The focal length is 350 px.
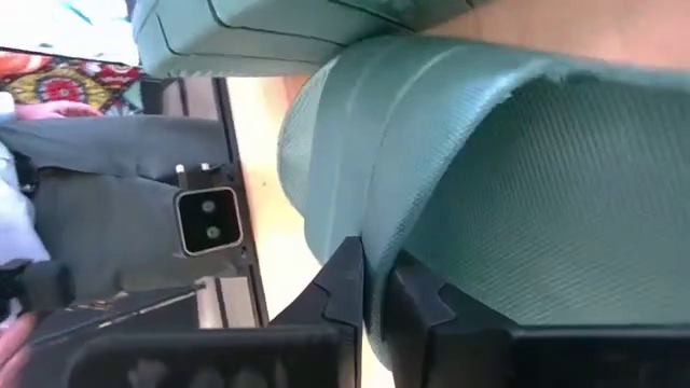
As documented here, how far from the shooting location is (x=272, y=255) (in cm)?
25.1

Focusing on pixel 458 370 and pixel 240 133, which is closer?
pixel 458 370

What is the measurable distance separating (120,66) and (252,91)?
1.813 m

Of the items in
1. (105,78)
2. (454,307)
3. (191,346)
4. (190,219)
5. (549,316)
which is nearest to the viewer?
(191,346)

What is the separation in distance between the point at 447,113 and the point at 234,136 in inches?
8.22

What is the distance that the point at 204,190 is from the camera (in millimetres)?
248

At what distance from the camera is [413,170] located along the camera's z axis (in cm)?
8.8

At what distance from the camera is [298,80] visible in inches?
8.30

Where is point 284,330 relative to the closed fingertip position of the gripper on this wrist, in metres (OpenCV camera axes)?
(-0.017, -0.004, -0.073)

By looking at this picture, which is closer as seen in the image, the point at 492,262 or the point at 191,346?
the point at 191,346

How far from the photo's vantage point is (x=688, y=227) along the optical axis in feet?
0.341

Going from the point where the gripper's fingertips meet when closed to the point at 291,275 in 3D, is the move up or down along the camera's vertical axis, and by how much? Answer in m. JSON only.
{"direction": "down", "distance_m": 0.037}

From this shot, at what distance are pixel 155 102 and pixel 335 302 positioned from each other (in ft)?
6.661

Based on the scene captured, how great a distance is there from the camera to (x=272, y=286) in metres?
0.256

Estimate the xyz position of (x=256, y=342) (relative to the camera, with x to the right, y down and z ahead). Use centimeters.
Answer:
(-0.9, 1.5, 3.4)

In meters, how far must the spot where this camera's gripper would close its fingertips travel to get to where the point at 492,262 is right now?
0.059

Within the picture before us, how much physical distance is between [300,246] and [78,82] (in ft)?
6.086

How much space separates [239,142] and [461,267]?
0.184m

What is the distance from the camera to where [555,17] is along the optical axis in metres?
0.125

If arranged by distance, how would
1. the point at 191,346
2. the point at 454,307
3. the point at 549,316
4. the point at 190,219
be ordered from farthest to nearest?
the point at 190,219, the point at 549,316, the point at 454,307, the point at 191,346

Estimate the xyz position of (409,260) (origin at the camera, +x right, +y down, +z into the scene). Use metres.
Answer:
(0.016, 0.016, 0.087)

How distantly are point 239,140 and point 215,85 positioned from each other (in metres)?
0.050

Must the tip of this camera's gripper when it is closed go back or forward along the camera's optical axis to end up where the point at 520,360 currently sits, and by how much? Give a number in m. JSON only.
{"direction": "back", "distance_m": 0.074}

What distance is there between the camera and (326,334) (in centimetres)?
3.5

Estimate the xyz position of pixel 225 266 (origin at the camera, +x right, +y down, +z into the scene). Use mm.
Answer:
(-93, 57, 277)

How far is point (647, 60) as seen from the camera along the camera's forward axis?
11.0 cm

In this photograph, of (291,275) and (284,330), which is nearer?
(284,330)
